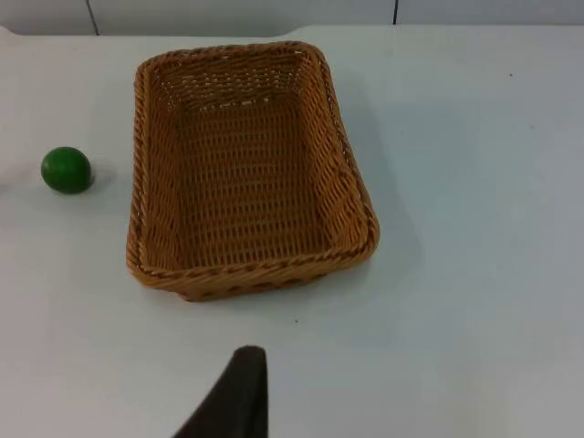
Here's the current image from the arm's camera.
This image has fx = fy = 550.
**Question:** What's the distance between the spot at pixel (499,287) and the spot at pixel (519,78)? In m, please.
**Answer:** About 0.31 metres.

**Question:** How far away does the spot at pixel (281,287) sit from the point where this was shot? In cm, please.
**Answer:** 47 centimetres or so.

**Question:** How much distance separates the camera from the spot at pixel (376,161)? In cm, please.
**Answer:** It's 57 centimetres away.

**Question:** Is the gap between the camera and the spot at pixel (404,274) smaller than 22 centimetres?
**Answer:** No

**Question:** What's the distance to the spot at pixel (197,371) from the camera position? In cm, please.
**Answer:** The spot at pixel (197,371) sits about 43 centimetres away.

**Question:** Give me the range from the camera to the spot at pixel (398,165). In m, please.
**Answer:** Maybe 0.57 metres.

